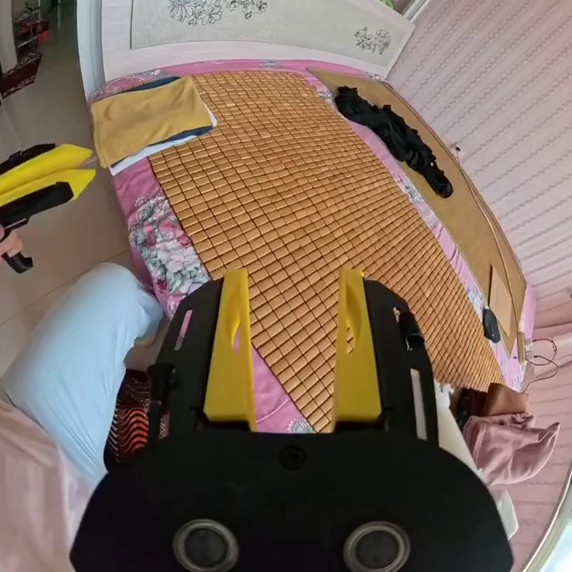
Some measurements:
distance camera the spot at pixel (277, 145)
69.3 cm
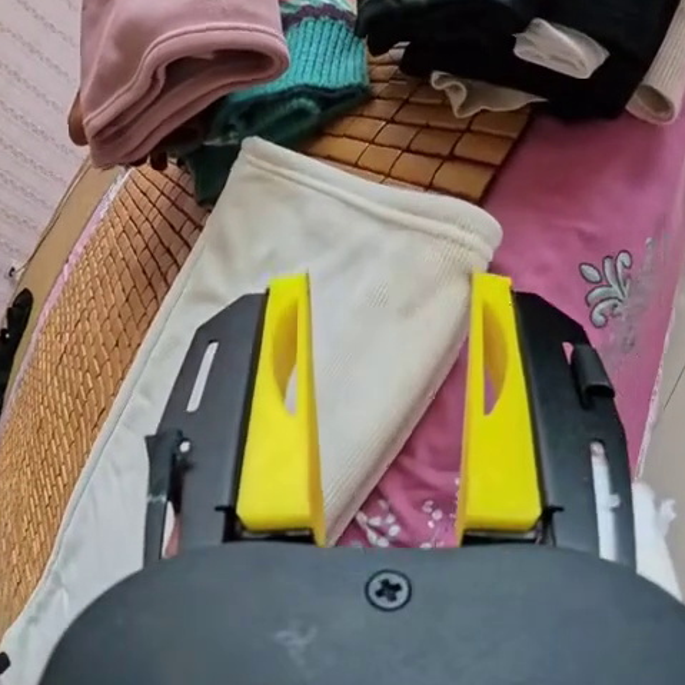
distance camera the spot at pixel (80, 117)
42.7 cm
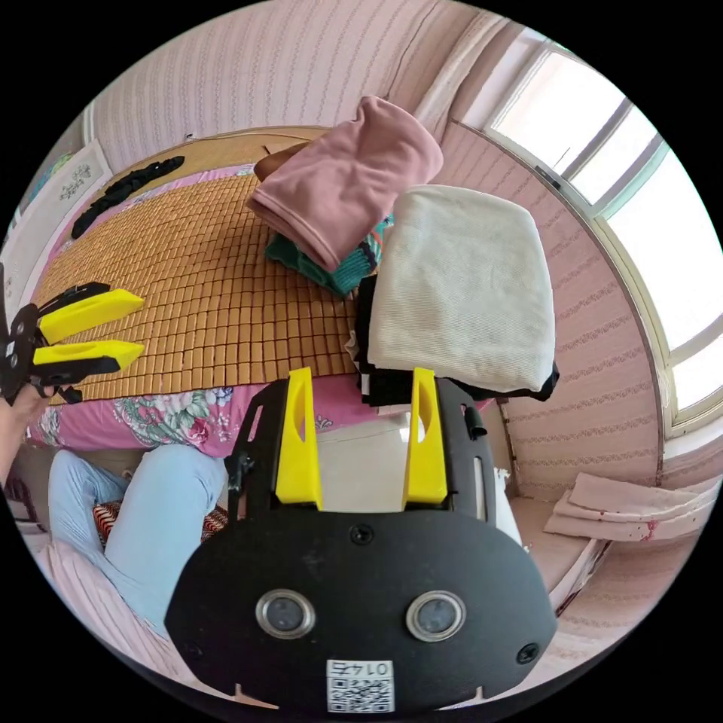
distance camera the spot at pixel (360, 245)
51.2 cm
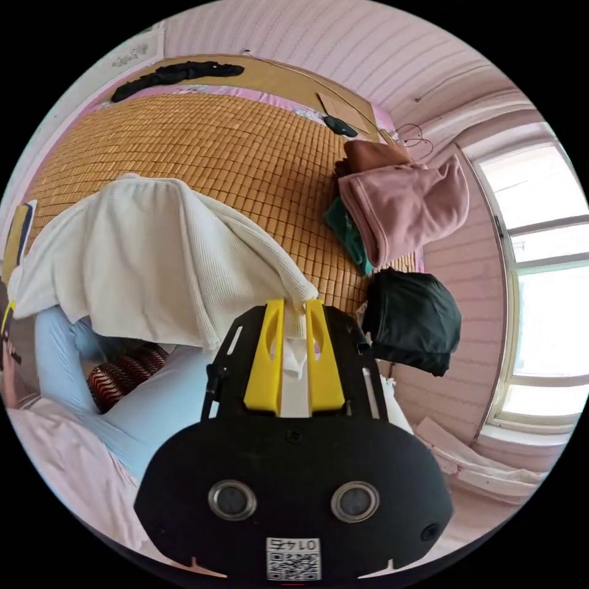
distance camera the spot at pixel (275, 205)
46.9 cm
